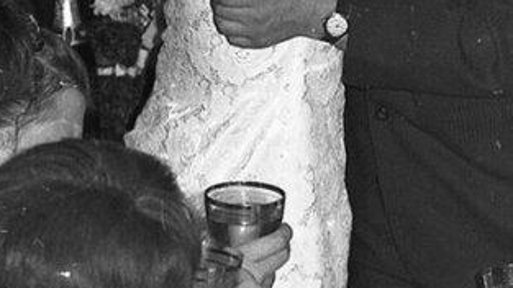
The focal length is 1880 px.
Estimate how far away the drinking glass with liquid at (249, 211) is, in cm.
217.6
